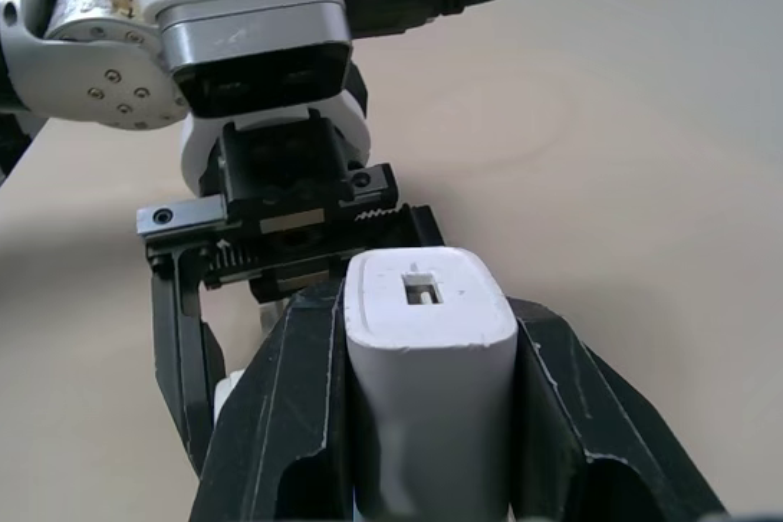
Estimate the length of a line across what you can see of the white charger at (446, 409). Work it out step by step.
Actual size ≈ 1.8 cm
Edges: (364, 409), (509, 409)
Apparent size = 509 − 364 = 145 px
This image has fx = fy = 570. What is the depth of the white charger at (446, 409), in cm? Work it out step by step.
Distance = focal length × actual size ÷ apparent size = 570 × 1.8 ÷ 145 = 7.1 cm
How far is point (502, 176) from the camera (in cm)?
28.8
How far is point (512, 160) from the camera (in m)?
0.302
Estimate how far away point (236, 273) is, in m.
0.172
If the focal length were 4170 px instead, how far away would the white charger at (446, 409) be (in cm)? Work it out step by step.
Distance = focal length × actual size ÷ apparent size = 4170 × 1.8 ÷ 145 = 51.8 cm
